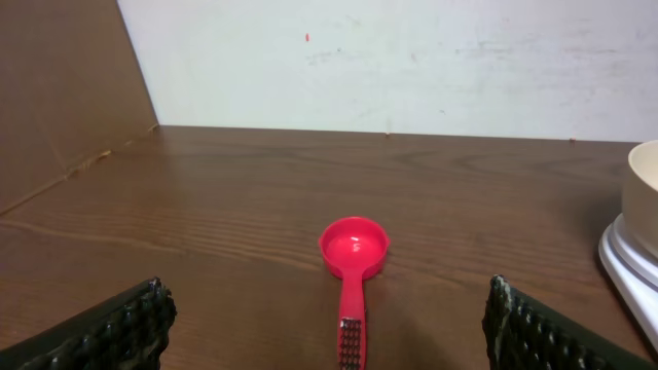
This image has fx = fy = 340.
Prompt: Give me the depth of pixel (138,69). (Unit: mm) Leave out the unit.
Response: 647

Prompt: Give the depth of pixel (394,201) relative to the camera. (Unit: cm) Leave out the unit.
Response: 41.8

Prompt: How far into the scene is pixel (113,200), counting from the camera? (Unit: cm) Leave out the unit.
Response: 45.8

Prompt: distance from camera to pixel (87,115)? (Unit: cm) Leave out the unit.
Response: 55.6

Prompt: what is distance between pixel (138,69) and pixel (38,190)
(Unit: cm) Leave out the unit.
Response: 28.8

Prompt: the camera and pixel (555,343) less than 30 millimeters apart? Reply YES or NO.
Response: NO.

